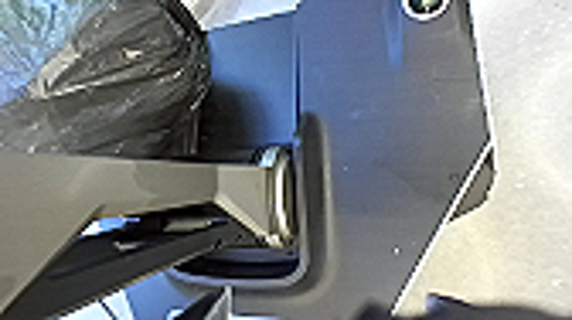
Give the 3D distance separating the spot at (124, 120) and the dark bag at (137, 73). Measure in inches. 2.0 in
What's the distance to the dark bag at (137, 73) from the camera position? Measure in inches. 12.5 in
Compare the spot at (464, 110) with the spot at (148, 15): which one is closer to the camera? the spot at (148, 15)
